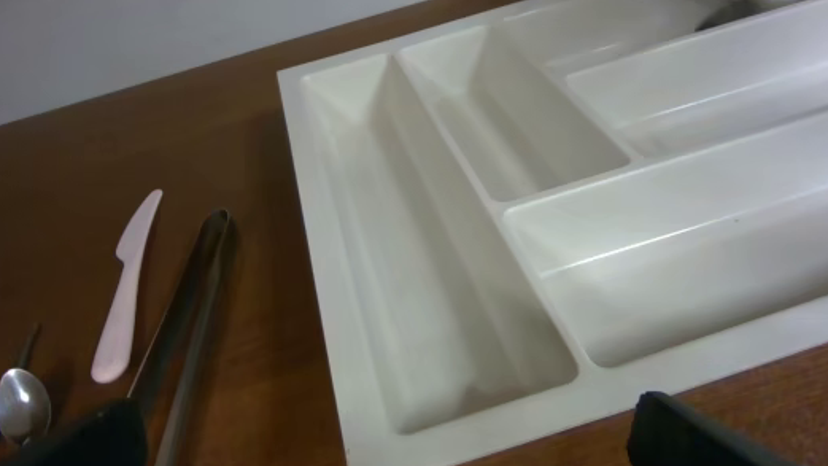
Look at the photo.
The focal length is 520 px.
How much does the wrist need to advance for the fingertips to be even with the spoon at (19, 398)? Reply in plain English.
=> The fingertips would come level with the spoon at (19, 398) after a forward move of 127 millimeters.
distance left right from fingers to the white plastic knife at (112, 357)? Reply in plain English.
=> The sideways correction needed to align the end effector with the white plastic knife is 159 millimeters to the left.
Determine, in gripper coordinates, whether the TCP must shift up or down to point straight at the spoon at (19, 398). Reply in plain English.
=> In gripper coordinates, pointing straight at the spoon at (19, 398) requires the gripper to move down.
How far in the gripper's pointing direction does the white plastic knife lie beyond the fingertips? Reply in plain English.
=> Looking down the gripper's axis, the fingertips are behind the white plastic knife by 162 millimeters.
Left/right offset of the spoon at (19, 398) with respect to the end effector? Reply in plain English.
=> With respect to the gripper tips, the lateral displacement of the spoon at (19, 398) is 189 millimeters to the left.
